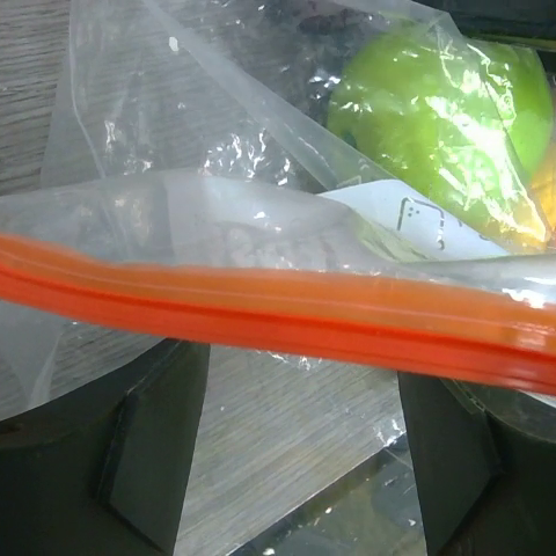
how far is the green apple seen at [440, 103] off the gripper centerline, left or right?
About 49mm right, I think.
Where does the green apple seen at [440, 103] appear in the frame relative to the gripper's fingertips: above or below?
In the frame, the green apple seen at [440, 103] is above the gripper's fingertips.
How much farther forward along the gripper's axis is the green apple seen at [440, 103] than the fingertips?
Close to 76mm.
